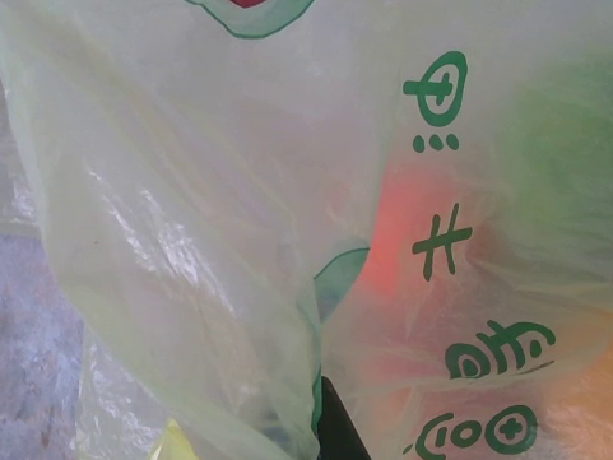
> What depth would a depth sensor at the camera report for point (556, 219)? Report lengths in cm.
20.0
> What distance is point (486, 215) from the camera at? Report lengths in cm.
21.3
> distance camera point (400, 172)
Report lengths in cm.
22.2
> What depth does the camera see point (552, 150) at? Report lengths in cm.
20.1
